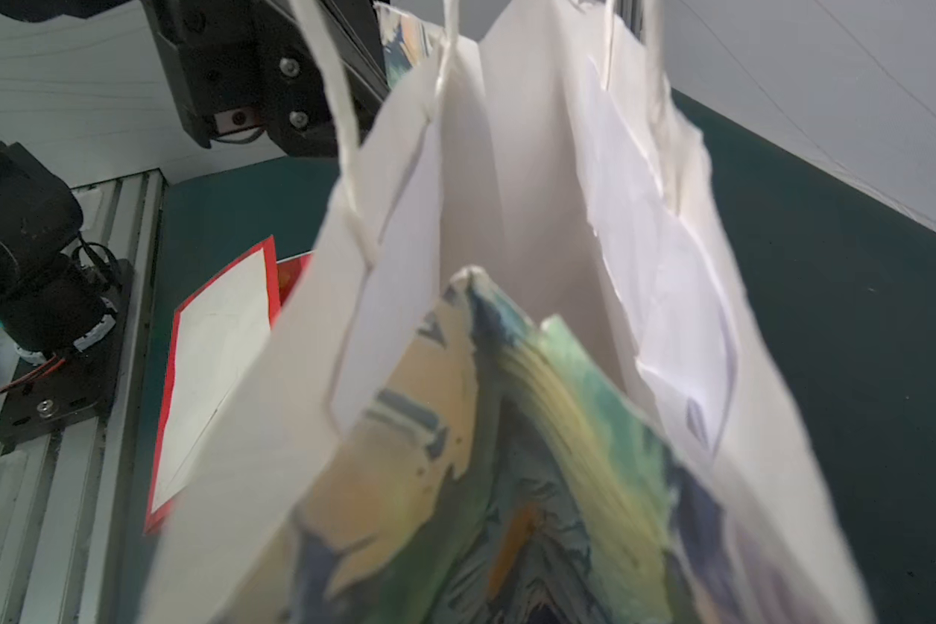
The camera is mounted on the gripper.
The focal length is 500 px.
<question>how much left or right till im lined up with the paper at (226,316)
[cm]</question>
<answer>left 24.7 cm</answer>
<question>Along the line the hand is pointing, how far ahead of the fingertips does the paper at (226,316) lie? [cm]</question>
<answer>28.3 cm</answer>
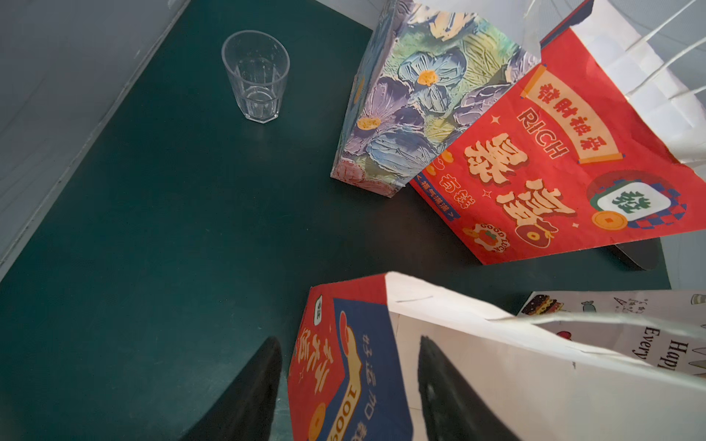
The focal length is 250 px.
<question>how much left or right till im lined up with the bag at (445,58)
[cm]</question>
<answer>right 7.4 cm</answer>
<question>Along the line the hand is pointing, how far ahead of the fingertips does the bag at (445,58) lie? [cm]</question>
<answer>15.7 cm</answer>
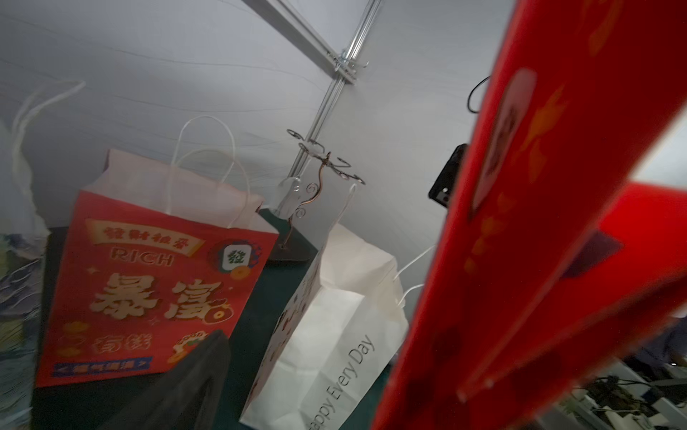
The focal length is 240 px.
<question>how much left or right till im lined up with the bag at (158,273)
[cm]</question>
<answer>left 22.0 cm</answer>
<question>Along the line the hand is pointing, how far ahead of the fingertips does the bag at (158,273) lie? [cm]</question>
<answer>16.5 cm</answer>
